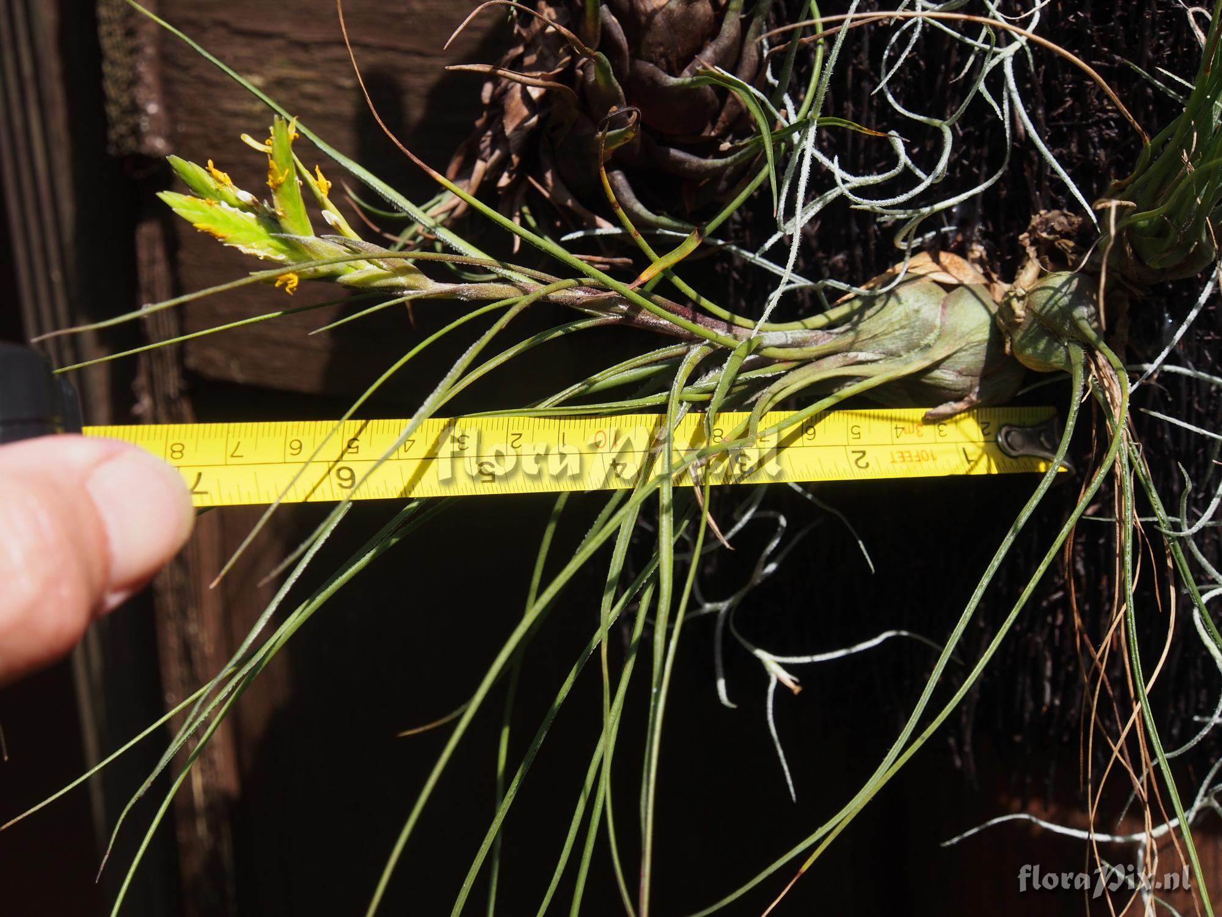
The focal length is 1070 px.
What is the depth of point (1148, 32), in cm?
20.6
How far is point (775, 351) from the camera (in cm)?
19.7
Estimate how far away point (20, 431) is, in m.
0.176
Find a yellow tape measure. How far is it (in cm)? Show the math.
Pixel: (575, 451)
Opposite edges: (84, 429), (1052, 444)
Apparent size = √((1052 - 84)² + (444 - 429)²) = 968 px
Actual size ≈ 19.0 cm
Depth = focal length × actual size / apparent size = 1070 × 19.0 / 968 = 21.0 cm
